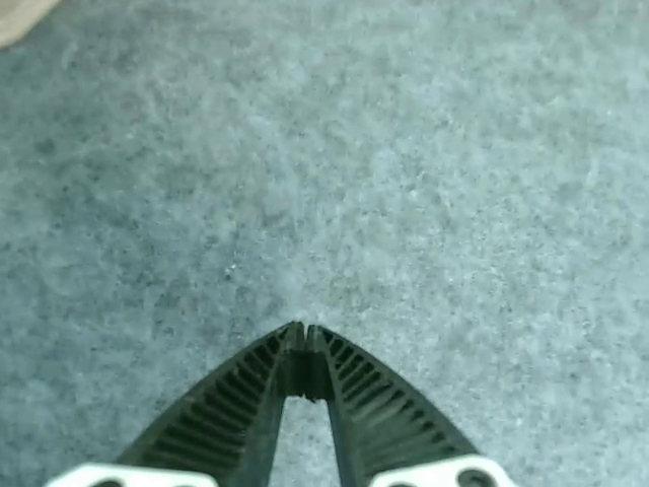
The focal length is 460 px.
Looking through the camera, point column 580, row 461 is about 0.149 metres away.
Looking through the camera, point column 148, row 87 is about 0.153 metres away.
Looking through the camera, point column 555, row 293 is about 0.159 metres away.
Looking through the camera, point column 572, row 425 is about 0.151 metres away.
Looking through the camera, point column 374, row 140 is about 0.161 metres away.
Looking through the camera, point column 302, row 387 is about 0.118 metres away.
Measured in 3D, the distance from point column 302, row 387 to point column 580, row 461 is 0.100 metres.
